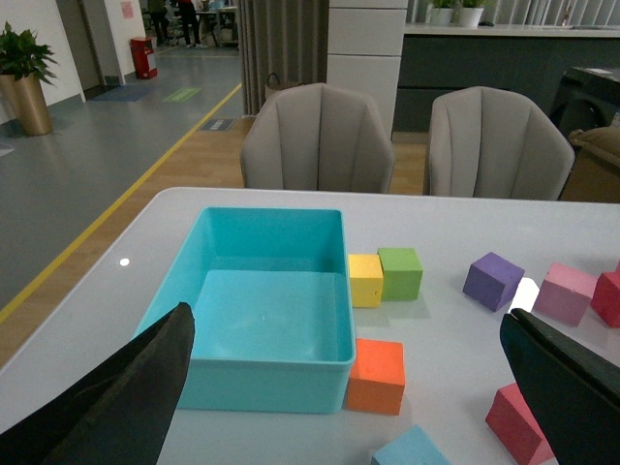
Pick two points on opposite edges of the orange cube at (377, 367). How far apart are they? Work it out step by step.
Physical span ≈ 8.0 cm
Edge pixels: (372, 412), (381, 341)
Span in pixels = √((381 − 372)² + (412 − 341)²) = 72 px
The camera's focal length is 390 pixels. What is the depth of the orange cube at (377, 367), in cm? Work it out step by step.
Distance = focal length × physical span ÷ span in pixels = 390 × 8.0 ÷ 72 = 43.3 cm
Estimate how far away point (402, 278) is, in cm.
58.0
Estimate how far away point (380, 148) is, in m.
1.04
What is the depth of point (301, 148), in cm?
110.5
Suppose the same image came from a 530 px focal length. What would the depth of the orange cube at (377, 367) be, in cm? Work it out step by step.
Distance = focal length × physical span ÷ span in pixels = 530 × 8.0 ÷ 72 = 58.9 cm
